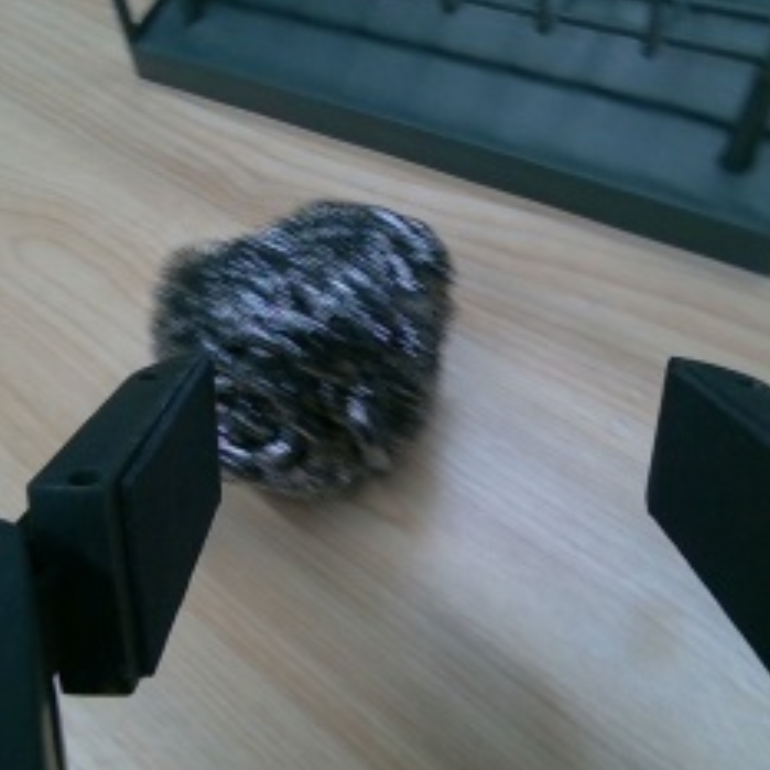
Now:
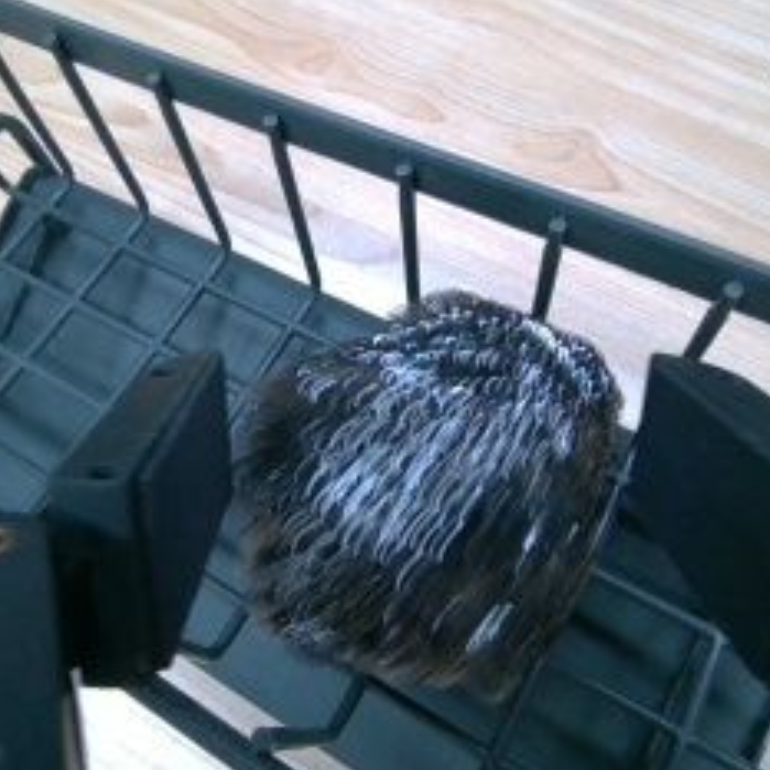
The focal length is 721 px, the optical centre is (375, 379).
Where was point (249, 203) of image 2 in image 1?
out of view
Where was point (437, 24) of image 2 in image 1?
out of view
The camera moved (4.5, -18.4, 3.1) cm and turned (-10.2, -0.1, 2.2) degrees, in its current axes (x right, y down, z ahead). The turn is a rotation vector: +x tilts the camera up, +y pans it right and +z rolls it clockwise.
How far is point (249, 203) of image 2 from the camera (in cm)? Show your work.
Same point in image 1: out of view, so can't triangulate
Depth by eye ≈ 25.0 cm
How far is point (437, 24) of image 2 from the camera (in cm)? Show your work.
Same point in image 1: out of view, so can't triangulate
Depth by eye ≈ 28.1 cm
